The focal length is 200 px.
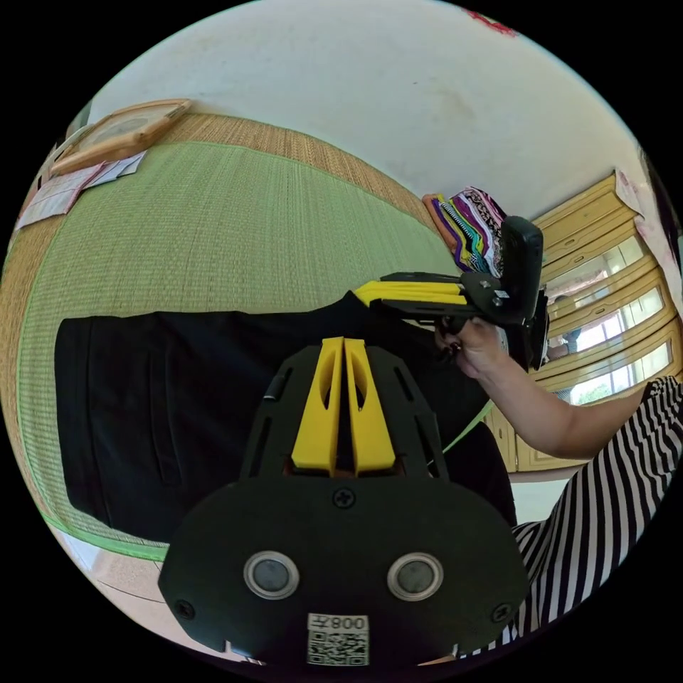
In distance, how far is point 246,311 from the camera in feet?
0.754

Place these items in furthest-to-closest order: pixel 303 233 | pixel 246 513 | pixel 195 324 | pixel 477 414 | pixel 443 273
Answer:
pixel 443 273, pixel 477 414, pixel 303 233, pixel 195 324, pixel 246 513

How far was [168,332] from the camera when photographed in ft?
0.526

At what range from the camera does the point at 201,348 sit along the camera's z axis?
0.586 ft

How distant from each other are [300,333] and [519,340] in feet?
2.627

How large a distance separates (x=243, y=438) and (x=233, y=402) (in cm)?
3.8

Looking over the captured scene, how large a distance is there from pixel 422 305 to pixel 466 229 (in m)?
0.843

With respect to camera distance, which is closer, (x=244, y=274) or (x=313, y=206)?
(x=244, y=274)

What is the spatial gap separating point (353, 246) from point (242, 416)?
14.27 inches

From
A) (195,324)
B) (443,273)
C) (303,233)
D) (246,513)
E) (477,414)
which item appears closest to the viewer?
(246,513)

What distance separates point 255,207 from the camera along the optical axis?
0.276 m

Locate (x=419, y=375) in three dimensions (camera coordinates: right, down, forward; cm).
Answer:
(13.6, 4.7, 35.3)

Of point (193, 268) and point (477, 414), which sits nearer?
point (193, 268)

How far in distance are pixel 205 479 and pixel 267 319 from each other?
18.9 cm

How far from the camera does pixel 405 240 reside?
52.3cm

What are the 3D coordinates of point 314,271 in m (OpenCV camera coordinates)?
(-0.051, -0.126, 0.307)

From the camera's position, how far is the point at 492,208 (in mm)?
590

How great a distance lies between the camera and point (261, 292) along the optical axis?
248 millimetres

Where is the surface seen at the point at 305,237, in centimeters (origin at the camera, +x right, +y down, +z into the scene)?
(-7.0, -19.6, 31.7)

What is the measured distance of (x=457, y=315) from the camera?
0.546 feet

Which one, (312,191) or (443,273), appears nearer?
(312,191)

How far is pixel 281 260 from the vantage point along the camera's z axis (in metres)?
0.278

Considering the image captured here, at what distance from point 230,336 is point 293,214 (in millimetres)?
266
